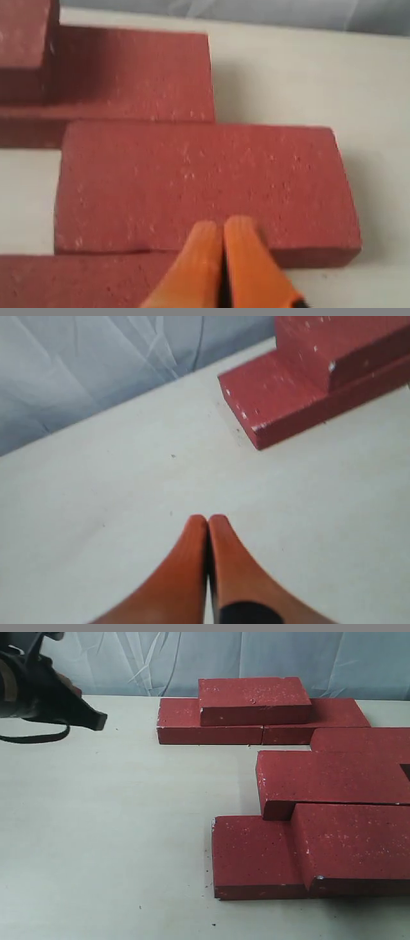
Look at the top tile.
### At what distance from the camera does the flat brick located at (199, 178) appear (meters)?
about 0.389 meters

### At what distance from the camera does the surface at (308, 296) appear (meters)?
about 0.402 meters

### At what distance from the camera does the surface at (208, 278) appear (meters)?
about 0.090 meters

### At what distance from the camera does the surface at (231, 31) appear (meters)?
about 0.560 meters

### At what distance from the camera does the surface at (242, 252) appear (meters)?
about 0.099 meters

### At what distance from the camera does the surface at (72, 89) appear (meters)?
about 0.420 meters

